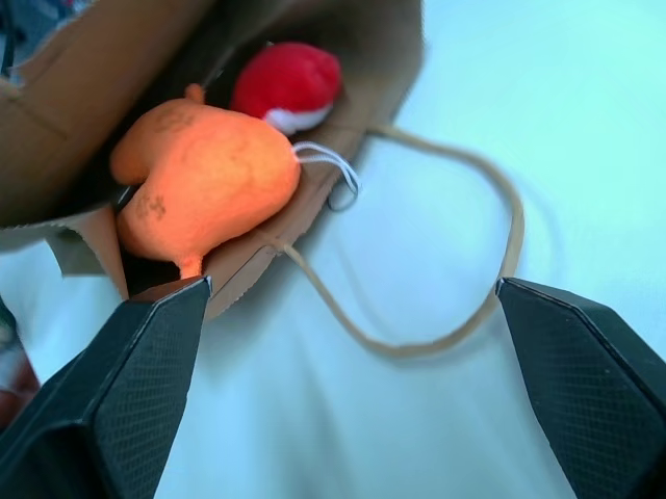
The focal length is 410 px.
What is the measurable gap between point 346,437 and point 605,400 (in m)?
0.105

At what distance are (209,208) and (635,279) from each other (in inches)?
5.78

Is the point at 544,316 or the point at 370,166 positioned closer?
the point at 544,316

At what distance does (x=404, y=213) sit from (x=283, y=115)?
0.229 ft

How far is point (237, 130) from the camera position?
171mm

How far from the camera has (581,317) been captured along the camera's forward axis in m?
0.071

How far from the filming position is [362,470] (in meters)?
0.141

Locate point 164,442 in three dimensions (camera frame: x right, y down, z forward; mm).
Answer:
(-29, 35, 74)

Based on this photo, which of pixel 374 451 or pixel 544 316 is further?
pixel 374 451

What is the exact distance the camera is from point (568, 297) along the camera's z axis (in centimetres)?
7.9

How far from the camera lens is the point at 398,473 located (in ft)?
0.441

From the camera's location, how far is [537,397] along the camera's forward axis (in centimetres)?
8.4

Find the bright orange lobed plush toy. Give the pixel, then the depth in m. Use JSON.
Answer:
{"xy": [204, 178], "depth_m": 0.163}

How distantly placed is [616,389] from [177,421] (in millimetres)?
76

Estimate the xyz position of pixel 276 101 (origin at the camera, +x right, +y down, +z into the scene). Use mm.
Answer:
(-23, -66, 183)

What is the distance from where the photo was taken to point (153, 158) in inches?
6.89

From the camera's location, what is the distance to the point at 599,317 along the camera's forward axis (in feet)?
0.230

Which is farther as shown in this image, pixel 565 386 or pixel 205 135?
pixel 205 135
